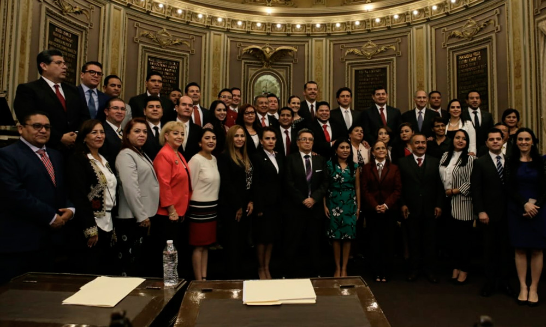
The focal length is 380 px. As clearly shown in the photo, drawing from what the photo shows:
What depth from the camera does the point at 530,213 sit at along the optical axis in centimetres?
327

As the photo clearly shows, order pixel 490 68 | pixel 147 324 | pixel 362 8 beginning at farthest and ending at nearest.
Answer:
pixel 362 8, pixel 490 68, pixel 147 324

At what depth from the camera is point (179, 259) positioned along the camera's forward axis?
365cm

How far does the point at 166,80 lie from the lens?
877 cm

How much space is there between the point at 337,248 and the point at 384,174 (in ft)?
3.04

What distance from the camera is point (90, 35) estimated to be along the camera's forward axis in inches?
296

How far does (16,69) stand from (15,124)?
222cm

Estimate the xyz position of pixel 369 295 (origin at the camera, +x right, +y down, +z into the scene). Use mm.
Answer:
(382, 523, 1494)

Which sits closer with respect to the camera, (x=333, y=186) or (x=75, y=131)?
(x=75, y=131)

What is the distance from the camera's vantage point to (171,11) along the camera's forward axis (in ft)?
28.6

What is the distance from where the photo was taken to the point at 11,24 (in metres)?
5.80

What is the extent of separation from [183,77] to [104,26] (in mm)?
1965

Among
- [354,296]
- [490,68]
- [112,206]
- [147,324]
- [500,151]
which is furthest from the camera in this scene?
[490,68]

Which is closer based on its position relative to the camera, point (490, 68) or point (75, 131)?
point (75, 131)

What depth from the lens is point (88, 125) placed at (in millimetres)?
2740

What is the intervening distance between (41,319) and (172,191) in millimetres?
2022

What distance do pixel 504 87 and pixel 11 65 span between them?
334 inches

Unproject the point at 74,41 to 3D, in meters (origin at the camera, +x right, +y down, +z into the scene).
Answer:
(-3.80, -2.33, 7.21)

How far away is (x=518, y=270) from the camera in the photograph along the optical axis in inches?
135

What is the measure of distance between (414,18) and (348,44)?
1.60 m

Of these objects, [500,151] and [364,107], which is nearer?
[500,151]

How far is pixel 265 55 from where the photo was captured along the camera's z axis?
9.37 m

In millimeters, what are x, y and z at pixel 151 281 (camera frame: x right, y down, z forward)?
(-533, 519, 1655)
